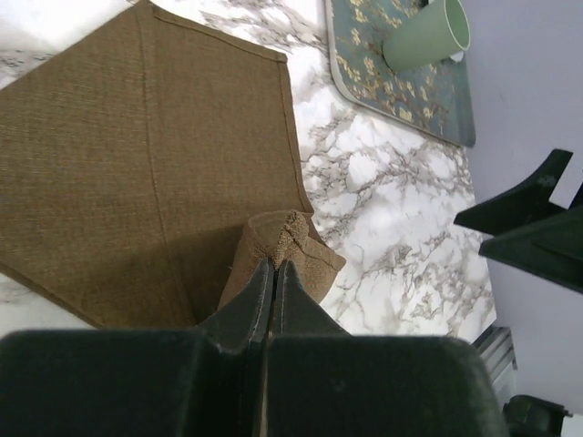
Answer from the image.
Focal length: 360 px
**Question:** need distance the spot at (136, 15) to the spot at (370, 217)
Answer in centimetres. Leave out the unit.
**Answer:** 34.0

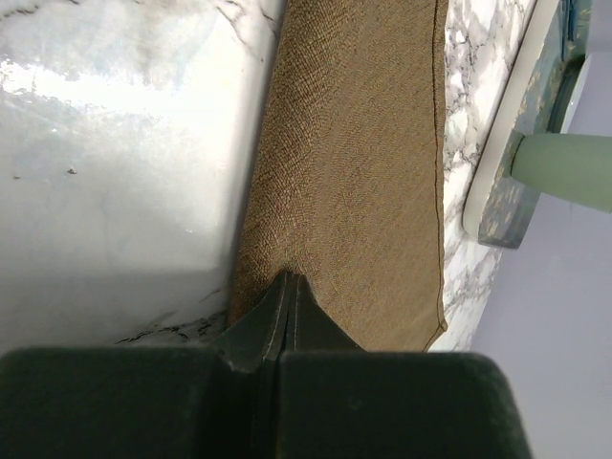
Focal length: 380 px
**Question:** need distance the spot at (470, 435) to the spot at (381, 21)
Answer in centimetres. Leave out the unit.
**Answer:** 15.1

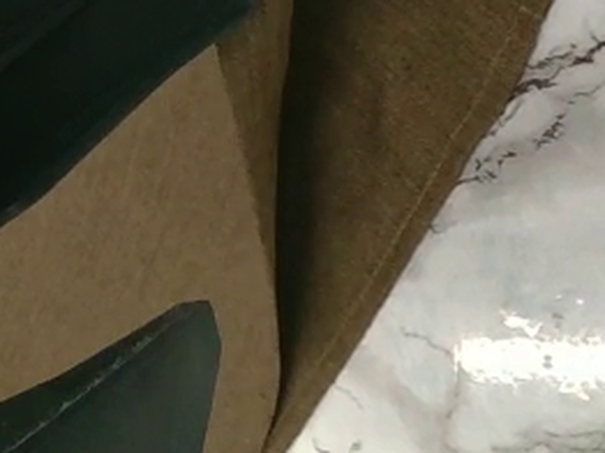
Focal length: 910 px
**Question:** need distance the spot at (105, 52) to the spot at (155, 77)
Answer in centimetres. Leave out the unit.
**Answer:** 1.2

